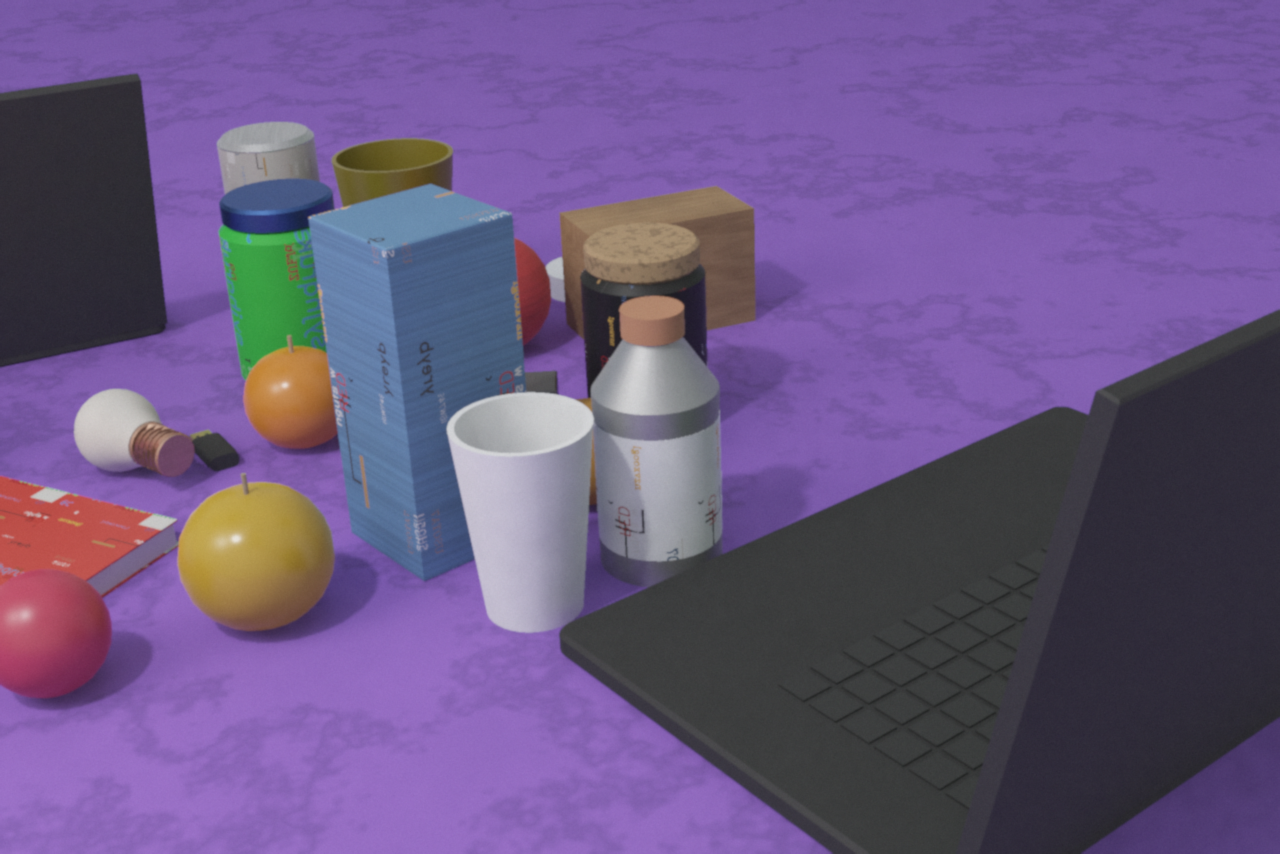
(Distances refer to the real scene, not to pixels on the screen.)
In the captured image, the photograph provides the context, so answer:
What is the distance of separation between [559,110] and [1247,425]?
1.192m

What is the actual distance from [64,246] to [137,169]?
0.231 feet

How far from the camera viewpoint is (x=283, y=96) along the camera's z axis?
1702 mm

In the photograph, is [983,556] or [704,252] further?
[704,252]

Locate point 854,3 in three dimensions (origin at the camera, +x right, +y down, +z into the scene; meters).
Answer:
(0.272, -0.538, 2.022)

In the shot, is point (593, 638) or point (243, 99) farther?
point (243, 99)

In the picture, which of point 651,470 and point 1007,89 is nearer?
point 651,470

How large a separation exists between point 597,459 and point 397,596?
119mm

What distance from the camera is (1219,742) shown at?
0.628 meters

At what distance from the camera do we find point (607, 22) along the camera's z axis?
1978 mm

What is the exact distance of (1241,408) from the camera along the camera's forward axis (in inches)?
18.69

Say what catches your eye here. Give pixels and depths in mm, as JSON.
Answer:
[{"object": "bottle", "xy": [656, 449], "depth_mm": 741}, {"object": "jar", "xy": [272, 265], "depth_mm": 956}]

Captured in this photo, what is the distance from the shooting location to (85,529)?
0.820 meters

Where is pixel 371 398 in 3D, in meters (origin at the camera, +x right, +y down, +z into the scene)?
(-0.130, -0.014, 0.769)

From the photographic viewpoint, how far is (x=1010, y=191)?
51.48 inches

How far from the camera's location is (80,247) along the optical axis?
3.362 feet

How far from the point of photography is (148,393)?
1010 millimetres

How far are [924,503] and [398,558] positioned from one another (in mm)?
269
